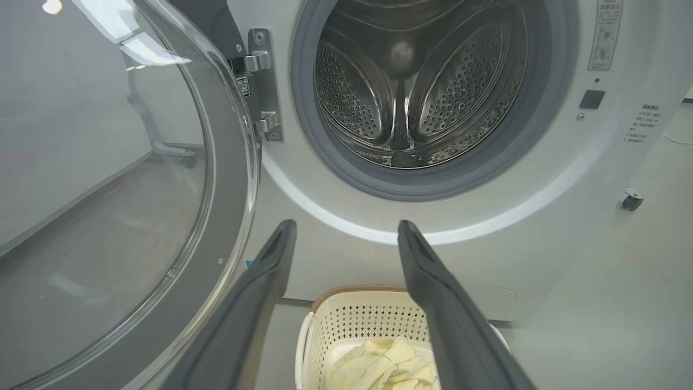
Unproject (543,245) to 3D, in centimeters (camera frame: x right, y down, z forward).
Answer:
(31.1, 9.0, 40.8)

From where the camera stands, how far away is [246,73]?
0.295 meters

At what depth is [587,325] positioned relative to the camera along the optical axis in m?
0.549

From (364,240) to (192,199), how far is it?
0.888 feet

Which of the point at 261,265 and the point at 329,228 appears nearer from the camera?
the point at 261,265

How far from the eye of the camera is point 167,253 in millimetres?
253

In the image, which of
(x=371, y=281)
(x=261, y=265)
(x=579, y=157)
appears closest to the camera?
(x=261, y=265)

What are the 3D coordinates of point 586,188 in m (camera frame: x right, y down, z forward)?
(0.324, 0.001, 0.345)

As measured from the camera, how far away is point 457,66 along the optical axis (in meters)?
0.589

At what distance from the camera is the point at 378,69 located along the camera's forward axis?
0.621 metres

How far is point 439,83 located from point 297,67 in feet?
1.364

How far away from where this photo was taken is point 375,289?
46.9 cm

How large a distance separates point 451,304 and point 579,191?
0.404 m

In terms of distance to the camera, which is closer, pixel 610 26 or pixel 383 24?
pixel 610 26

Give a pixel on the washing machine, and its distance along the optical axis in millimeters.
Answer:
(541, 228), 390 millimeters

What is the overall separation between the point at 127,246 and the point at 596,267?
39.07 inches

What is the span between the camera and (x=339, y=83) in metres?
0.637

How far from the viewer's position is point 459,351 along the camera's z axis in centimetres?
5.8
